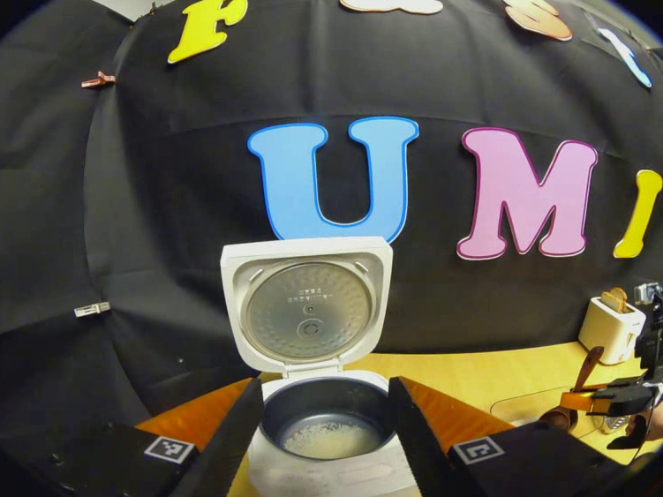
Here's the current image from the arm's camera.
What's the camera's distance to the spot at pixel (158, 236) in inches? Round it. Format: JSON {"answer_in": 25}
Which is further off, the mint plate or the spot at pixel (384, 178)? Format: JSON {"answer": null}
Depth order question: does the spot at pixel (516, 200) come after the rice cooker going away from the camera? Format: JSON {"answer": true}
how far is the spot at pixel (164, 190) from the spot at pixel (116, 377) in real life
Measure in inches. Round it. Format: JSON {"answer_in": 23}
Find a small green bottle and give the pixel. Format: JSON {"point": null}
